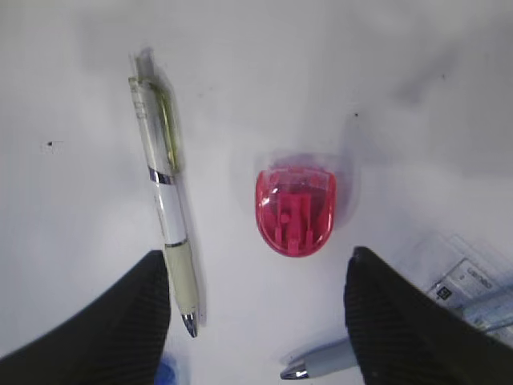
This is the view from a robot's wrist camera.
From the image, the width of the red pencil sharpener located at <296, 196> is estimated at 1.4in.
